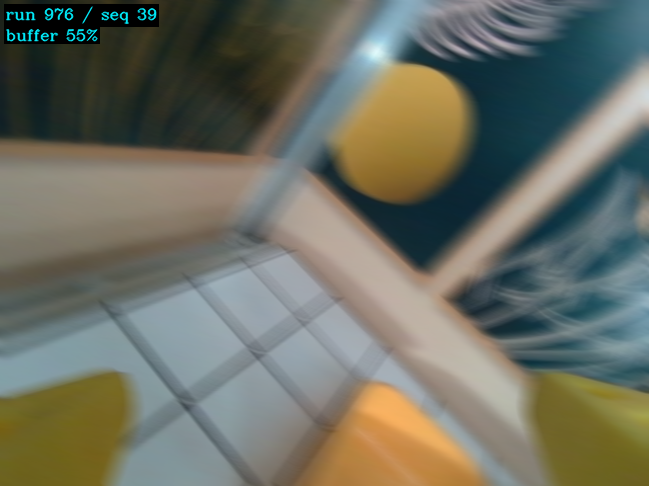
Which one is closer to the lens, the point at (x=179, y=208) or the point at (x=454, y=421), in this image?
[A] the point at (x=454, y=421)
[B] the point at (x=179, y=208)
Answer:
B
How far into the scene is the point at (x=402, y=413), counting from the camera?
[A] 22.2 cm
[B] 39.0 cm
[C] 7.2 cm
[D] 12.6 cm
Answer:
B
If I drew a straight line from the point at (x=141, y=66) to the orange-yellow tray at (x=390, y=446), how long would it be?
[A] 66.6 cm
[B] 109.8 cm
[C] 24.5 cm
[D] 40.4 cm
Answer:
D
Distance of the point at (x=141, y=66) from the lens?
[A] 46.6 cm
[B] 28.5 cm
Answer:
B
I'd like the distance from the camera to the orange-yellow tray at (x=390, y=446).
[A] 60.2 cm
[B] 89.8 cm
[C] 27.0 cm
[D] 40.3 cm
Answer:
D
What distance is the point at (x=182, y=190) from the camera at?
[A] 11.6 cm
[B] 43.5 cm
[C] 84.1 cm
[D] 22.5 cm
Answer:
B
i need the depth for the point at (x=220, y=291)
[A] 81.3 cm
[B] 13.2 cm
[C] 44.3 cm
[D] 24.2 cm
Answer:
C
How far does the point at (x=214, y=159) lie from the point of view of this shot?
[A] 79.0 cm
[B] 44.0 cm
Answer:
B
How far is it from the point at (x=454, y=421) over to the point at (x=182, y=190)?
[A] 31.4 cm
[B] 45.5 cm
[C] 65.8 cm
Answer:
B
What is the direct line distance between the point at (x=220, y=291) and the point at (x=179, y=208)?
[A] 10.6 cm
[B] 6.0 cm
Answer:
A
